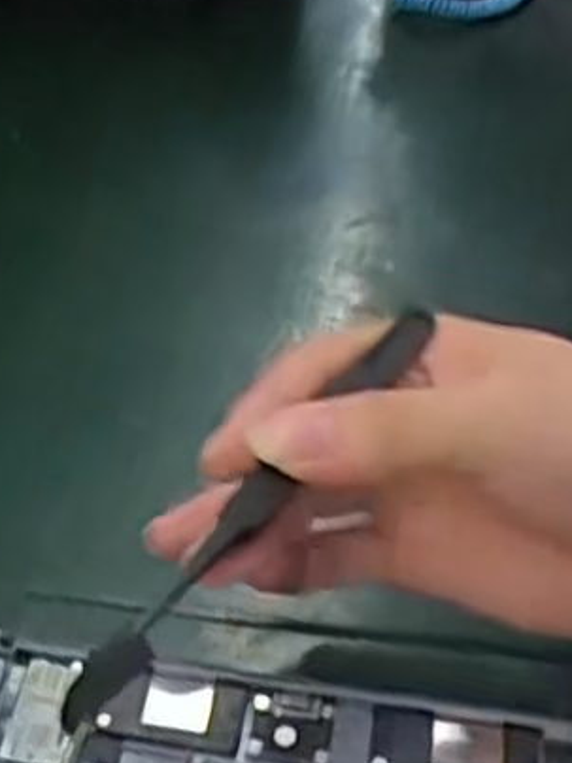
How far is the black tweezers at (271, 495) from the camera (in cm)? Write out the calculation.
Opposite edges: (431, 312), (62, 731)
Physical span across the line of sight ≈ 13.0 cm
Span in the image = √((431 − 62)² + (731 − 312)²) = 558 px
Focal length ≈ 1260 px
Depth = focal length × physical span ÷ span in the image = 1260 × 13.0 ÷ 558 = 29.4 cm
